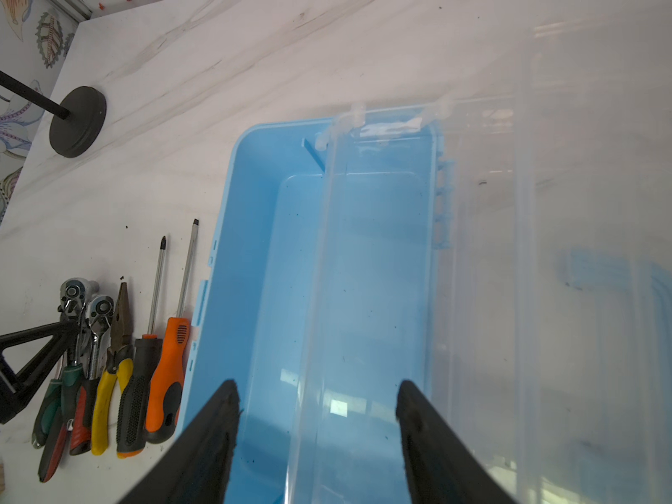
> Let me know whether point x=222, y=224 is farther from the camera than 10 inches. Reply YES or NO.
NO.
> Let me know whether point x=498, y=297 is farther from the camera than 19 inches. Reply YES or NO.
NO.
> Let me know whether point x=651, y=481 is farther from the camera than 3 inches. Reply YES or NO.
YES.
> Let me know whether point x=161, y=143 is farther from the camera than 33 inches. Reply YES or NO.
NO.
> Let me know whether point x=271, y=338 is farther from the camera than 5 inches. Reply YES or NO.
YES.
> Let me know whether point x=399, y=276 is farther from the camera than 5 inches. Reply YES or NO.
YES.
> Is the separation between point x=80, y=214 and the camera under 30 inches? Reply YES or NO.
YES.
